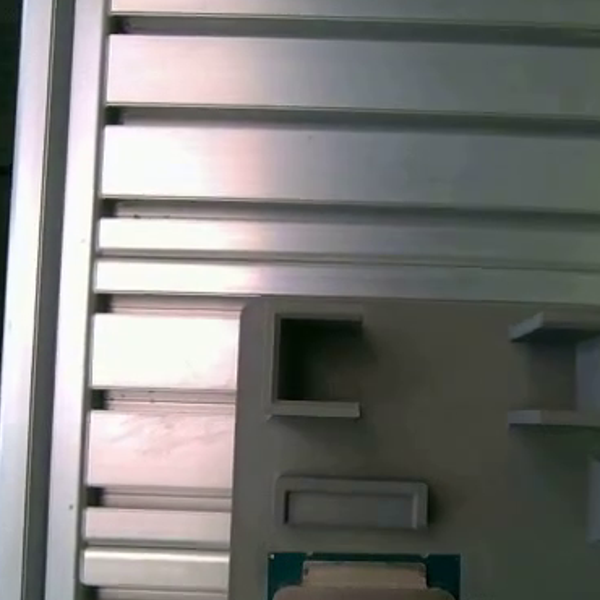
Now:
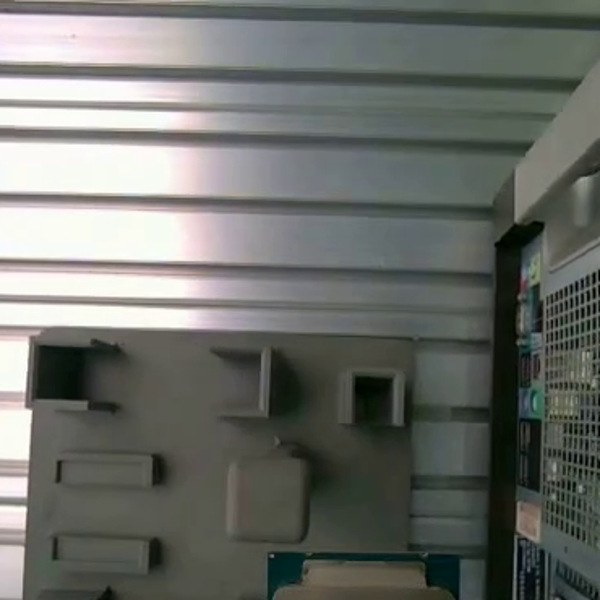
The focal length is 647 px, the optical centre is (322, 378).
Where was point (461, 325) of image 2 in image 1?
out of view
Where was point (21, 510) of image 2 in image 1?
[222, 560]
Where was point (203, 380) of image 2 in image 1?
[486, 373]
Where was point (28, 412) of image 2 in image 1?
[229, 419]
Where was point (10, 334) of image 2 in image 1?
[197, 308]
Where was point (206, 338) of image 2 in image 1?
[488, 312]
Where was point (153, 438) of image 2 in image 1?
[417, 459]
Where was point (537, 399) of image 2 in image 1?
out of view
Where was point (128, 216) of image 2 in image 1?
[366, 140]
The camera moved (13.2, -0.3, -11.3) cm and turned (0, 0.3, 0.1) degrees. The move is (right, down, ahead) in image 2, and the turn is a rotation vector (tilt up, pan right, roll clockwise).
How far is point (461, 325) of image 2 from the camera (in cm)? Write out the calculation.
Same point in image 1: out of view, so can't triangulate
Estimated depth ~ 37.9 cm
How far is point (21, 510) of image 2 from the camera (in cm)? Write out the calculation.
Same point in image 1: (222, 560)
Lens distortion: small
Without the rotation = (222, 560) rotated by (0, -0.3, -0.1) degrees = (219, 560)
Disparity in x = 219 - 21 = 198 px
Pixels from centre = 219 - 322 = -103 px
Depth = (focal length * move right - pixels from centre * move ahead) / disparity = (647 * 13.2 - (-103) * (-11.3)) / 198 = (8540.4 - 1163.9) / 198 = 7376.5 / 198 = 37.3 cm
